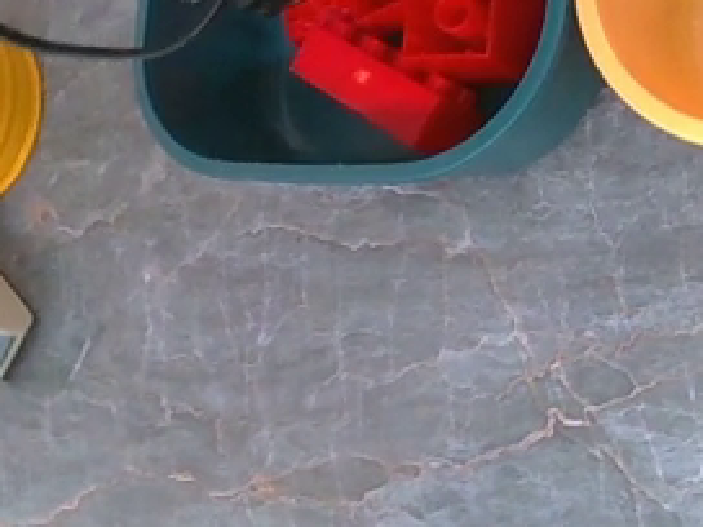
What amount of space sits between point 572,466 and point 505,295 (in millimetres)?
59

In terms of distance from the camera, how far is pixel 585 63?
0.294 meters

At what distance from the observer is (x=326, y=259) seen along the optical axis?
38.5 cm

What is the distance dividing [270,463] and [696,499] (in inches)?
6.38

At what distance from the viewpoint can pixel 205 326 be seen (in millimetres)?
416

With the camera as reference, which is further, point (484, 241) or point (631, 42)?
point (484, 241)

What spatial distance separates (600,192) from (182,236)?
0.604 feet

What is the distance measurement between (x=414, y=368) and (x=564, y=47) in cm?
13.5

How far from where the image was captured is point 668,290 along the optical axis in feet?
1.018

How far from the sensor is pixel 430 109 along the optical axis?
12.71 inches

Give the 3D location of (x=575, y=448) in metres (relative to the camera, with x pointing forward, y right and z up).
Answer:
(0.324, 0.071, -0.059)

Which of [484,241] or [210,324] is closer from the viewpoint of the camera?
[484,241]

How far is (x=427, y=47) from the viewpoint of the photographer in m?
0.325

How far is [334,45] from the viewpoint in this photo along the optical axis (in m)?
0.347

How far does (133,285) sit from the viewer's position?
442 mm

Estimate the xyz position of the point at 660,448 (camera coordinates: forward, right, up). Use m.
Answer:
(0.308, 0.094, -0.056)

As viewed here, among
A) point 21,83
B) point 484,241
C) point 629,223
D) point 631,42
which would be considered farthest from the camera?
point 21,83

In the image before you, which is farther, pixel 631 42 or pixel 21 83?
pixel 21 83

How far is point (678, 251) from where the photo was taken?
0.309 meters

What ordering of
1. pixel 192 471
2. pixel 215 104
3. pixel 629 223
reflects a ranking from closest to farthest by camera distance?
pixel 629 223
pixel 215 104
pixel 192 471

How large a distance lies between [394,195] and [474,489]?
0.353 ft

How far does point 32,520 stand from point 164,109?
21.8 centimetres

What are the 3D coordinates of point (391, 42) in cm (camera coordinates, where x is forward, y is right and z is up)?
(35.0, 1.4, 7.8)
